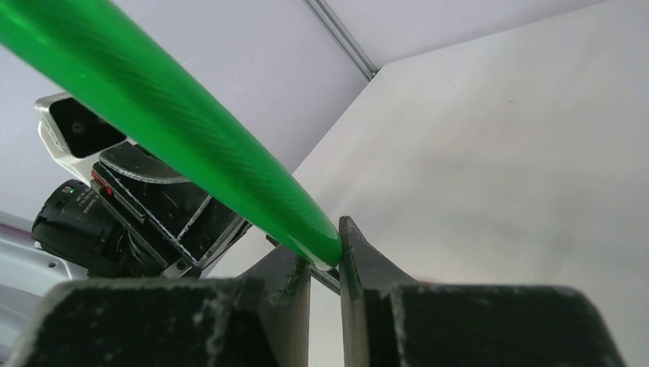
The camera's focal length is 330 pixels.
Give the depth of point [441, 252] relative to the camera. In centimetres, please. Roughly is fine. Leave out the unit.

34

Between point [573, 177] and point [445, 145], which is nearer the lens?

point [573, 177]

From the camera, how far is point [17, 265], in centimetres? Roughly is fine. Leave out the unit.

28

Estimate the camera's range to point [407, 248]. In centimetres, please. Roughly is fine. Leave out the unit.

37

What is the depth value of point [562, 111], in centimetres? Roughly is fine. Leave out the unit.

35

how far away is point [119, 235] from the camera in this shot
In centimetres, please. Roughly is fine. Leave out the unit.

28

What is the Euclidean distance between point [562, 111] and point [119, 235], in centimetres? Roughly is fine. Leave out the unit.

45

